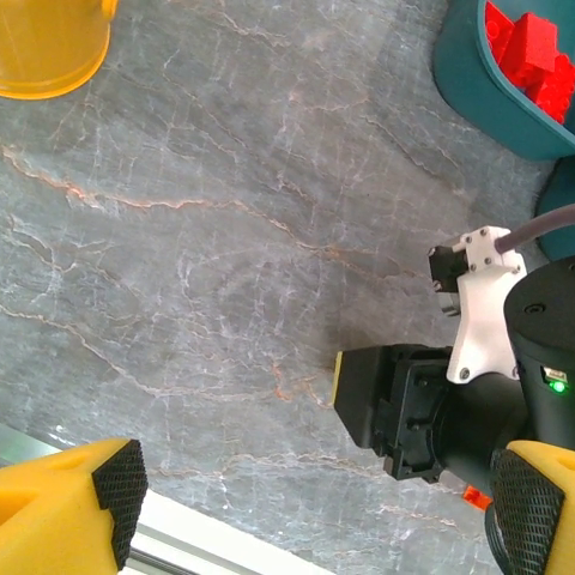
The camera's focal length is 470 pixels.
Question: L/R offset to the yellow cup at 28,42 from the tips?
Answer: 12.3 centimeters to the left

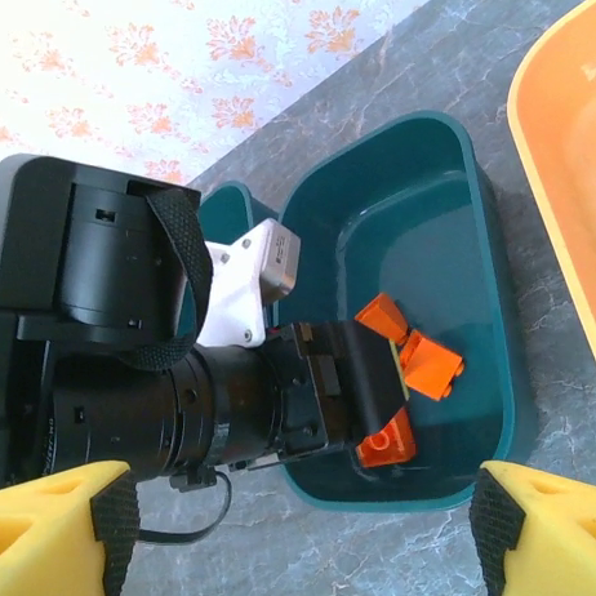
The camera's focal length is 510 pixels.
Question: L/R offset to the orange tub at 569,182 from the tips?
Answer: 15.7 centimeters to the right

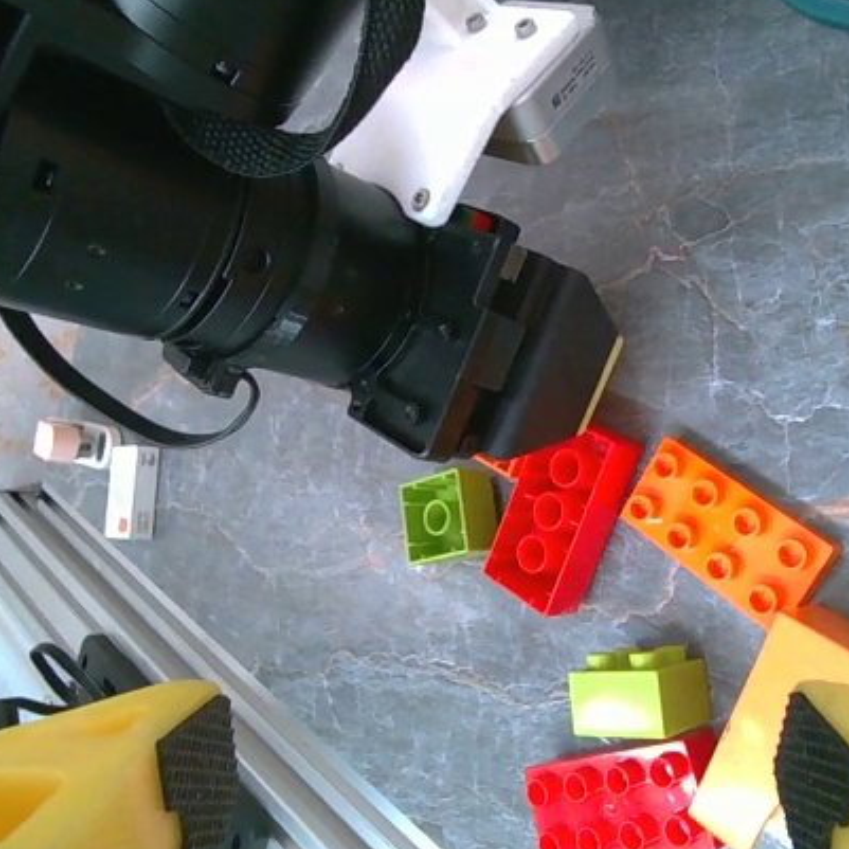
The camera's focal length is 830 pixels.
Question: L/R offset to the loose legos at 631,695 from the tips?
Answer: 3.8 centimeters to the right

